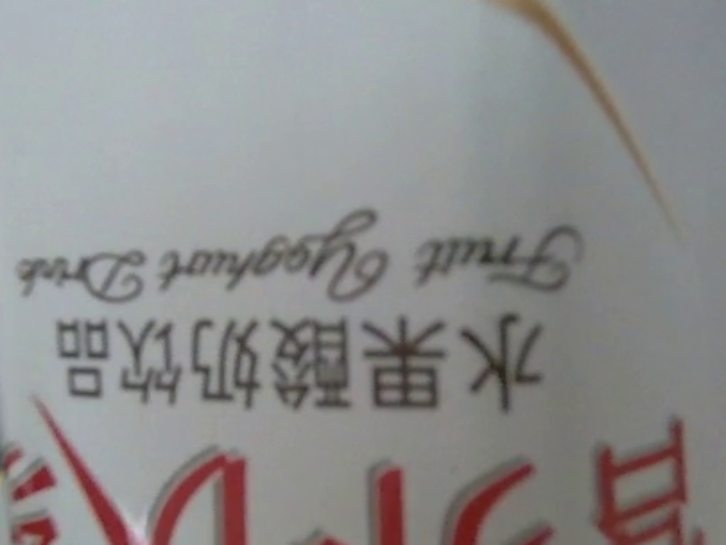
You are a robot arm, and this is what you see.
[INFO] viewer distance to the white-labelled bottle at (x=355, y=346) (m): 0.054
[INFO] distance the spot at (x=669, y=242) to the white-labelled bottle at (x=355, y=346) (m): 0.029
[INFO] range to the spot at (x=518, y=484) (m): 0.053
[INFO] estimated depth of the spot at (x=257, y=409) (m): 0.054
[INFO] range the spot at (x=596, y=149) to the spot at (x=257, y=409) (m): 0.034
[INFO] distance from camera to the spot at (x=196, y=264) (m): 0.056
[INFO] the spot at (x=339, y=440) distance to camera (m): 0.053
